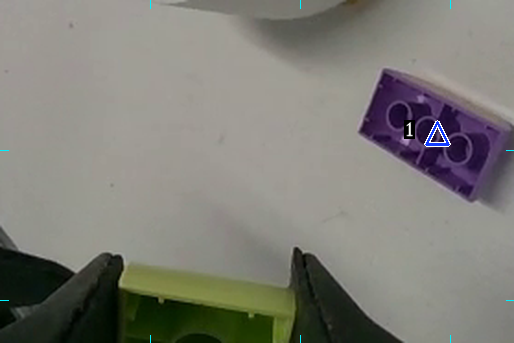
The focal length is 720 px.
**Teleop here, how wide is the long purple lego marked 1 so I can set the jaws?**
I'd say 33mm.

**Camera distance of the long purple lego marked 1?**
Around 307mm.

